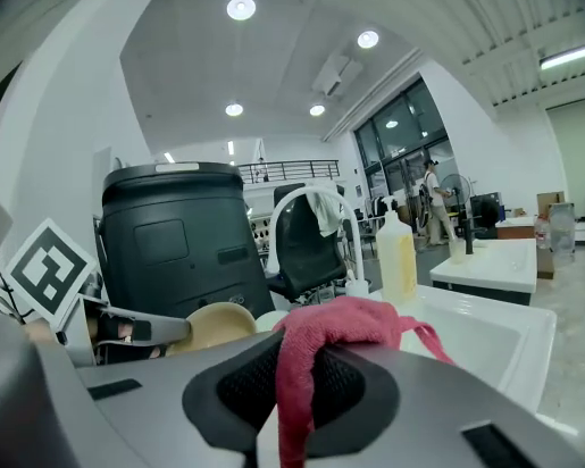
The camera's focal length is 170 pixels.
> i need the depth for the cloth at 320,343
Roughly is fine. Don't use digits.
eight centimetres
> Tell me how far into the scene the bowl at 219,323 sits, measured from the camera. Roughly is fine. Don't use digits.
twenty centimetres
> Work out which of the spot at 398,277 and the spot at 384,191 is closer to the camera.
the spot at 398,277
